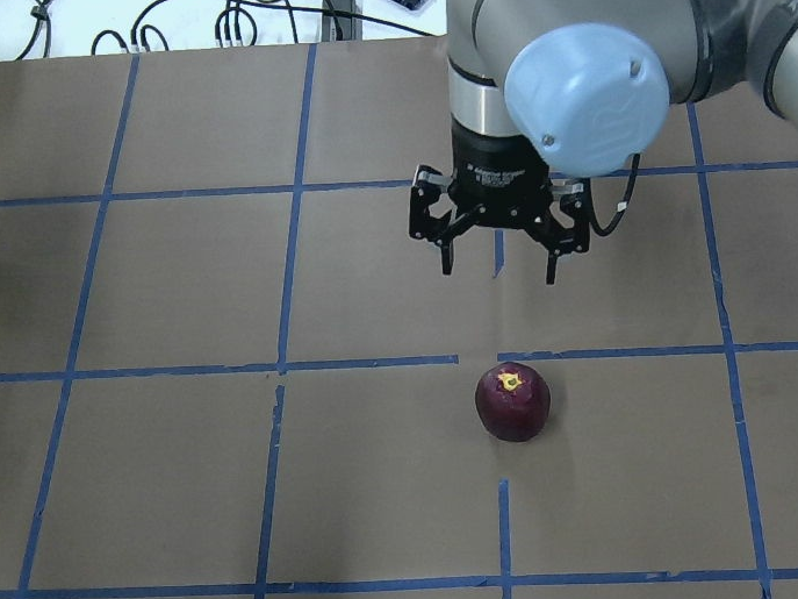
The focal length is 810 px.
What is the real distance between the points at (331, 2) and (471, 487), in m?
0.780
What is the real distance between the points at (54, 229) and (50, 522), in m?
0.372
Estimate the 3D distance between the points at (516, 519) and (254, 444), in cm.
28.9
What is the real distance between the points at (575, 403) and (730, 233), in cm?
27.9
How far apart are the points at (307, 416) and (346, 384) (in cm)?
5.4
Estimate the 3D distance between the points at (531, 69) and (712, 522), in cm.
52.7
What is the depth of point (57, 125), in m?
1.057
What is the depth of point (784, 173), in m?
0.957
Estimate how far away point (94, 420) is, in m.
0.877
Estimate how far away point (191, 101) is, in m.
1.058
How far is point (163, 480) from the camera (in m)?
0.846
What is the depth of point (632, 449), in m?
0.834
